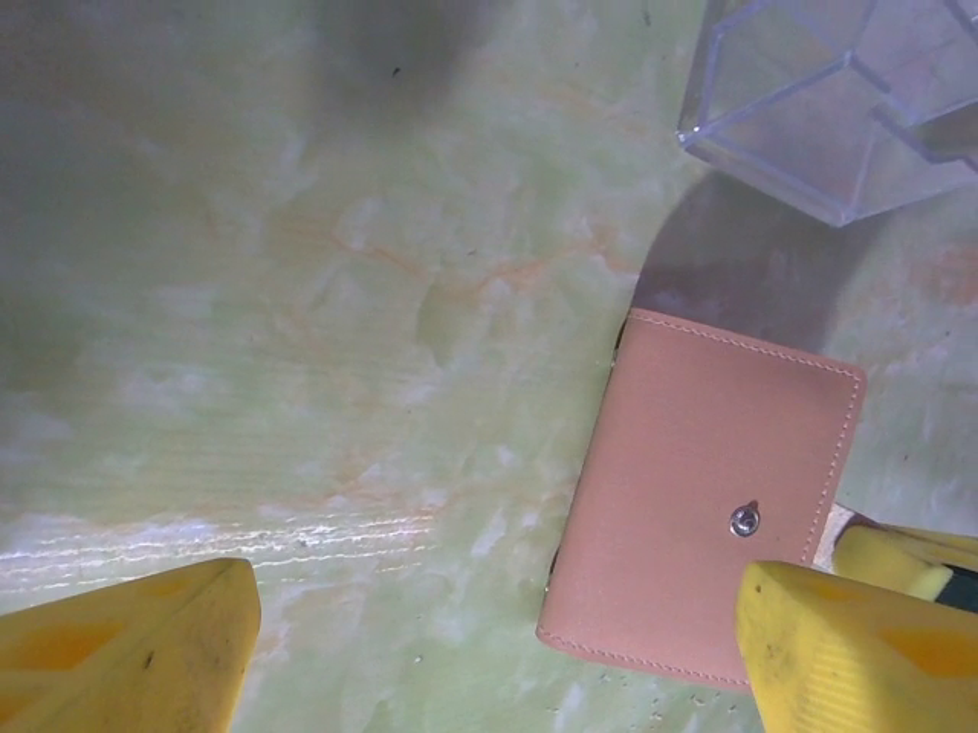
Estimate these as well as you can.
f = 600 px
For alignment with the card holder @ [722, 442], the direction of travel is right.
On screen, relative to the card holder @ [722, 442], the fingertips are lower.
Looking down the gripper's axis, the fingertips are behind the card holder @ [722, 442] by 0.073 metres.
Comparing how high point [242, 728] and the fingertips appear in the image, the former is lower.
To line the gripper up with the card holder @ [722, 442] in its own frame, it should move 0.065 metres right and 0.031 metres down.
